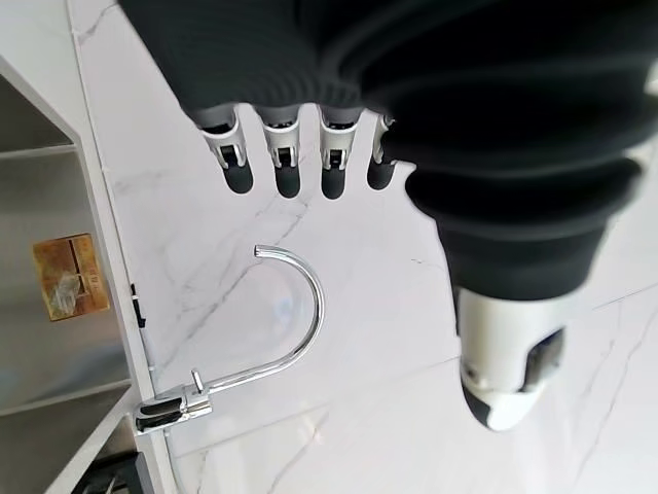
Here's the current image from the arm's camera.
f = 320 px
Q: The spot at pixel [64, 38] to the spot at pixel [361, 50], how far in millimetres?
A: 727
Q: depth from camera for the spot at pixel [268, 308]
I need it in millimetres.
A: 616
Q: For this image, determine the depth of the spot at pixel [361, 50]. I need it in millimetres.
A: 52
